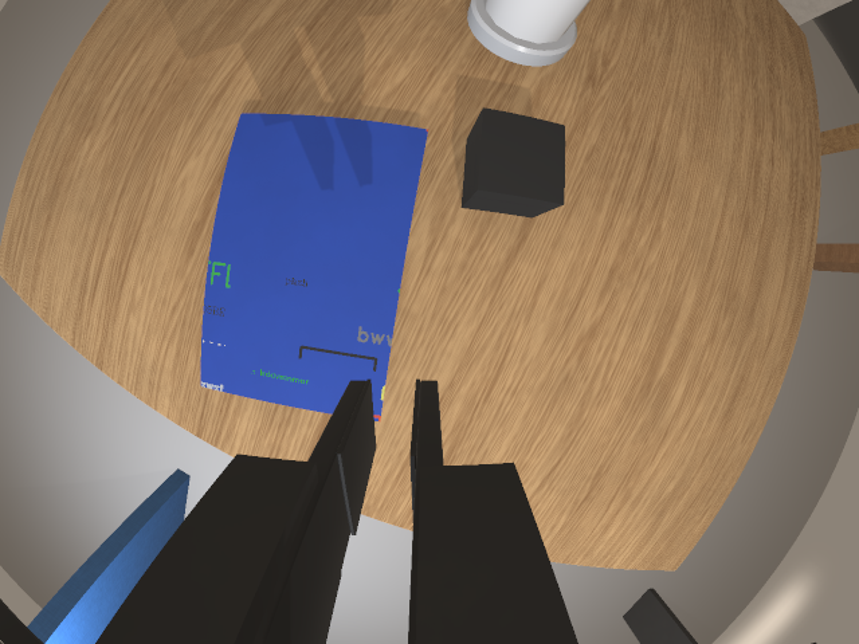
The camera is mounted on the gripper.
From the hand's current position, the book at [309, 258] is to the left.
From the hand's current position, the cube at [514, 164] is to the right.
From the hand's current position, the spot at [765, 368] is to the right.
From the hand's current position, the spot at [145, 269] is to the left.
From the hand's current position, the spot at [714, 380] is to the right.
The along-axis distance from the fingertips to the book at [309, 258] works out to 11.5 centimetres.
